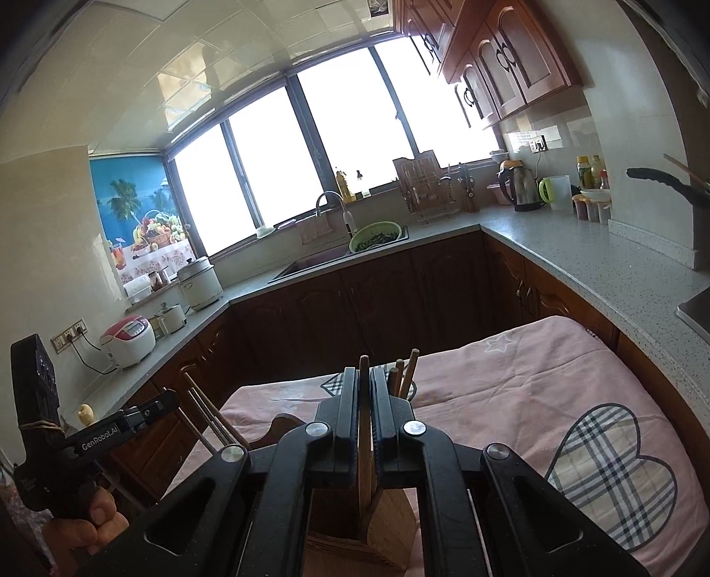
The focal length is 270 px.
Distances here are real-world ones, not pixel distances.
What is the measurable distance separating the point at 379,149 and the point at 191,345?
1.702 metres

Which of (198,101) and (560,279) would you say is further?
(198,101)

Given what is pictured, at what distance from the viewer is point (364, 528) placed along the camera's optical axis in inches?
5.13

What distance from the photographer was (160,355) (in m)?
0.979

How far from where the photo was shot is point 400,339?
143.4 cm

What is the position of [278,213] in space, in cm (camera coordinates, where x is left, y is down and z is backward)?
(64.6, -71.3, -200.2)

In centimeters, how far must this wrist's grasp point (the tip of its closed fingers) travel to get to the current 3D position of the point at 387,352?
137.4

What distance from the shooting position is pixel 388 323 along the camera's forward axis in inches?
55.26

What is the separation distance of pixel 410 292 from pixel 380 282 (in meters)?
0.152

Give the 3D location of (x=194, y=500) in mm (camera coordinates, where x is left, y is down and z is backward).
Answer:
(42, 50, -46)

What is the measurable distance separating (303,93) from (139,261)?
1736 millimetres

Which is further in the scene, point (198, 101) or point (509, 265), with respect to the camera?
point (198, 101)

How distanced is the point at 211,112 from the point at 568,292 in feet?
8.578

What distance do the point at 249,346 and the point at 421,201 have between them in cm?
135.0

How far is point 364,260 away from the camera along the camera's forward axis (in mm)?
1285

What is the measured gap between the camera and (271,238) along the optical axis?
1.901 metres

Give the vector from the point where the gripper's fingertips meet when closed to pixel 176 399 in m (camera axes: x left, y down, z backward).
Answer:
(0.162, 0.047, -0.061)

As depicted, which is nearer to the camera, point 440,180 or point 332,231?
point 440,180

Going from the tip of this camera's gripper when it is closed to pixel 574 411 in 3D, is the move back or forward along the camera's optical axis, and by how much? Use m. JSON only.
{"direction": "forward", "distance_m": 0.122}

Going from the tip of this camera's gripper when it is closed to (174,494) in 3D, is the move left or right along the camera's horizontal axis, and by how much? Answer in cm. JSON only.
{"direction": "left", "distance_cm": 4.8}

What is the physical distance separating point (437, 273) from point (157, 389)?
137.3 cm

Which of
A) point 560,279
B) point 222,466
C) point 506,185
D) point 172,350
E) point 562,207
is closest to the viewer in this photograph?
point 222,466

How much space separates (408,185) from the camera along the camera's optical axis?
145.8cm

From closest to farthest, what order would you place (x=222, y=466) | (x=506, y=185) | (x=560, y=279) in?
(x=222, y=466) → (x=560, y=279) → (x=506, y=185)

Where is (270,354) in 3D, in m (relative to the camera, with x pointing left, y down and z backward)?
(0.544, 0.305, -1.589)

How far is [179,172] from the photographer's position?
6.244ft

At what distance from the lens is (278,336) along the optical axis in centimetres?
152.7
